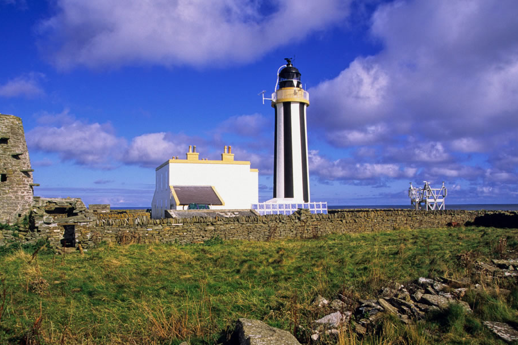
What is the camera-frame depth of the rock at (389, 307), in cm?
667.2
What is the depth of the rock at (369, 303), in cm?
694.1
